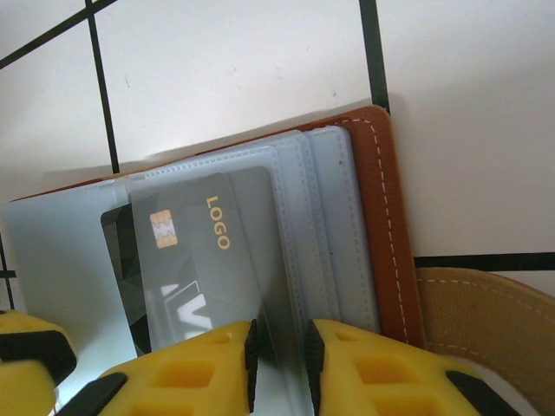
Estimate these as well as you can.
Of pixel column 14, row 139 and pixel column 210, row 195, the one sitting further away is pixel column 14, row 139.
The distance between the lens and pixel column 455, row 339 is 0.082 meters.
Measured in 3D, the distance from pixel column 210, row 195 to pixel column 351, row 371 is 0.056 meters.
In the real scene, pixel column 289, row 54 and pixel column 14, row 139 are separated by 0.145 meters, point to point.
